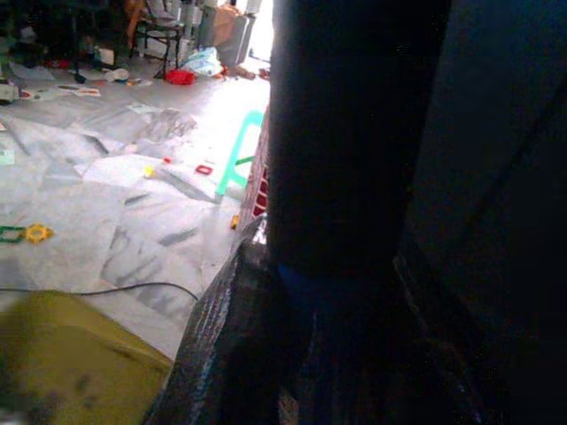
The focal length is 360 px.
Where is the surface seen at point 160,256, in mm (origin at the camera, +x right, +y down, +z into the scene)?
(-394, 155, 1166)

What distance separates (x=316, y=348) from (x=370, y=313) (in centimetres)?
1.2

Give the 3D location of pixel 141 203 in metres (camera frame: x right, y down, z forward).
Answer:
(-0.537, -0.020, 1.371)

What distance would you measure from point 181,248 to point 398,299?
3.982 ft

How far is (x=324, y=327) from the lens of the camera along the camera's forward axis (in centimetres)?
6.6

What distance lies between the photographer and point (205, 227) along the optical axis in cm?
133.6

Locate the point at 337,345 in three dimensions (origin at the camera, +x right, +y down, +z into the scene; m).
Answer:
(0.010, 0.026, 0.067)

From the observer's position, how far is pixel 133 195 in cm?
140.1

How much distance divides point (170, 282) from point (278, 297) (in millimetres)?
1096

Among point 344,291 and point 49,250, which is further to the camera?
point 49,250

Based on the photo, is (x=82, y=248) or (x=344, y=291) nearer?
(x=344, y=291)

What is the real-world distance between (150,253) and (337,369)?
1184 mm

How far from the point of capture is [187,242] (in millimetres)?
1252

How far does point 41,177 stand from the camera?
135.0 cm

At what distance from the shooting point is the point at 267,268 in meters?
0.067

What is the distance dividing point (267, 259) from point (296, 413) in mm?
32

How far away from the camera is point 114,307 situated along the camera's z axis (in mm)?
968

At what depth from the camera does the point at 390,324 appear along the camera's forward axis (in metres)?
0.063

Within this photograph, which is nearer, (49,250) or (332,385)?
(332,385)

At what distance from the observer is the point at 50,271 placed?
1015 mm
